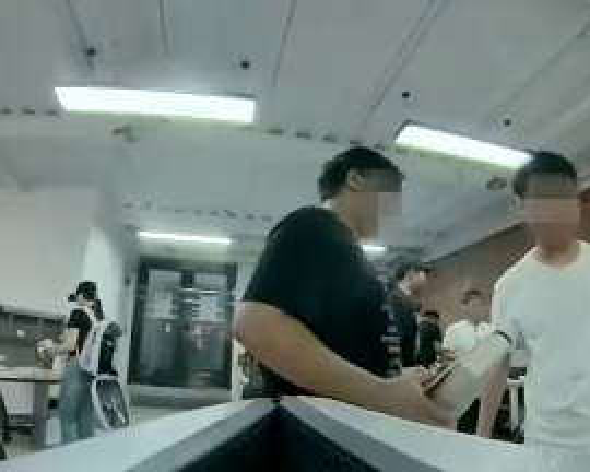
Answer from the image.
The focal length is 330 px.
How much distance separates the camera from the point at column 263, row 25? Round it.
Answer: 171 cm
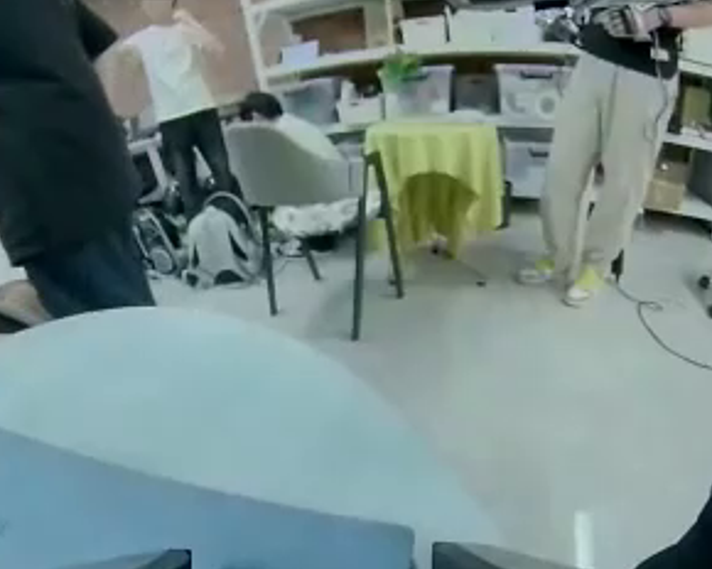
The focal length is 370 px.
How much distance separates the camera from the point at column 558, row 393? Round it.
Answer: 111 cm
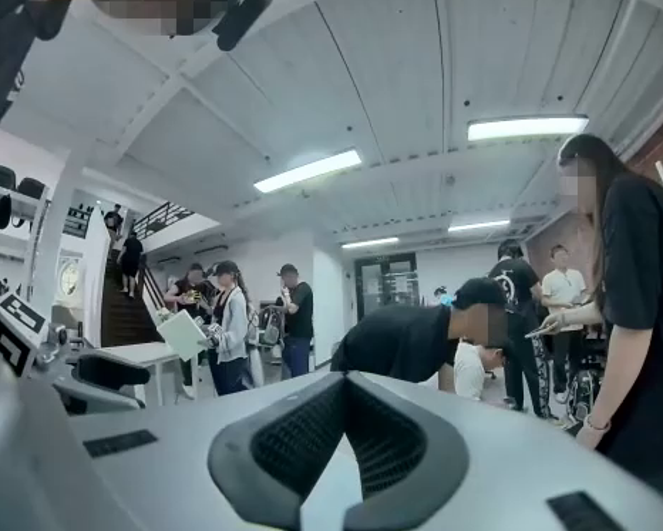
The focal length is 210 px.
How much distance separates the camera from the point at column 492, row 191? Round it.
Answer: 291 cm
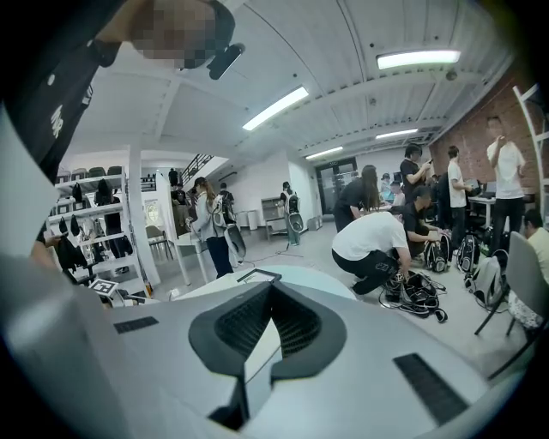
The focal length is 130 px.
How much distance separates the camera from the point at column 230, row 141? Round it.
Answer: 294 cm
